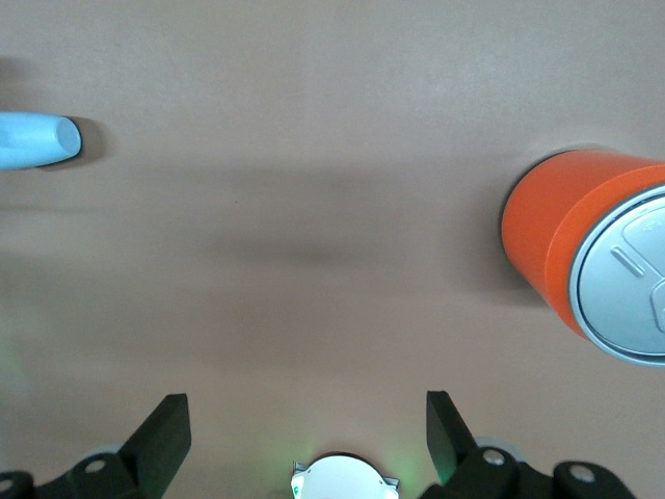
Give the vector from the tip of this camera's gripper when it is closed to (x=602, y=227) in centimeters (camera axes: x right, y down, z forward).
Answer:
(22.8, -7.9, 16.1)

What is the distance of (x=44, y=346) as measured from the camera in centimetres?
71.1

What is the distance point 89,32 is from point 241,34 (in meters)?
0.211

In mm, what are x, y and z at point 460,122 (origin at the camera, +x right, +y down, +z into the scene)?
(157, -161, 500)

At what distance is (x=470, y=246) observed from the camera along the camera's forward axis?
1.791ft

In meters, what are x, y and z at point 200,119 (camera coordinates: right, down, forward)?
(-0.184, -0.180, 0.546)

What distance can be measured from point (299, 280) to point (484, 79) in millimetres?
361

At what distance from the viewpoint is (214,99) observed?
0.534m

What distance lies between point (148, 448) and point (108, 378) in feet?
2.335

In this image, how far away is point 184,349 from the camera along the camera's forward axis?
0.668m

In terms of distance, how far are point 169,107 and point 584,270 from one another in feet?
1.736

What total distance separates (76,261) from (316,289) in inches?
15.57

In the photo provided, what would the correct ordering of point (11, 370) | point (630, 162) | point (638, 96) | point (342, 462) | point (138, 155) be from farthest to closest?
point (11, 370), point (342, 462), point (138, 155), point (638, 96), point (630, 162)

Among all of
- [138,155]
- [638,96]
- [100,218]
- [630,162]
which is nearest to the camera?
[630,162]

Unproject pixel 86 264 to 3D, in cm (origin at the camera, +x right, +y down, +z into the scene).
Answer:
(-40.1, 2.2, 64.4)

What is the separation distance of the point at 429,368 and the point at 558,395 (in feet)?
0.635

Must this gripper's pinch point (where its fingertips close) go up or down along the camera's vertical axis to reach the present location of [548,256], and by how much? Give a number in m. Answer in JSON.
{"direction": "up", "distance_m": 0.055}

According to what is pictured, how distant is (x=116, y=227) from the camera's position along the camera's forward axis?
615 millimetres

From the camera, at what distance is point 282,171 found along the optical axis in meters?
0.551

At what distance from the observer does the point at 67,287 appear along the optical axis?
2.177 feet

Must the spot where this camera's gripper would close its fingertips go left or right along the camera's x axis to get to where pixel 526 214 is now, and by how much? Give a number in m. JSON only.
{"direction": "right", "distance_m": 0.223}

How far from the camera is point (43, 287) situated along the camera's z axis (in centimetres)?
67.1

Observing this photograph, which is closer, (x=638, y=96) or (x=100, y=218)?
(x=638, y=96)

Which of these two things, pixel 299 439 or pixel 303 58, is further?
pixel 299 439

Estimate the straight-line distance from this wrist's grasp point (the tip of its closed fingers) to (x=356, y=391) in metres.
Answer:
0.510

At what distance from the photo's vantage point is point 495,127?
49.6 centimetres

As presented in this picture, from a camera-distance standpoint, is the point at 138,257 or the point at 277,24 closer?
the point at 277,24
